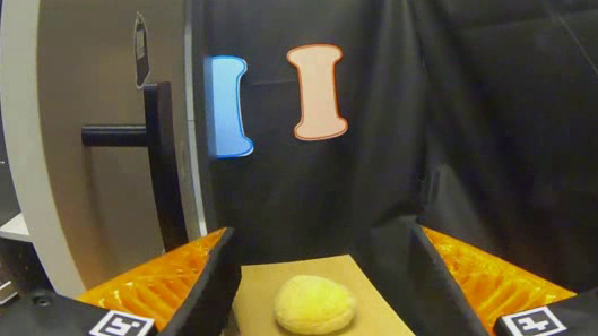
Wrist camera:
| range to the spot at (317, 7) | 0.954 meters. |
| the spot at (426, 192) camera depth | 1.072 meters. |
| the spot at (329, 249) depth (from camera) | 1.131 meters. |
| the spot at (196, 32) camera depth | 0.397 meters. |
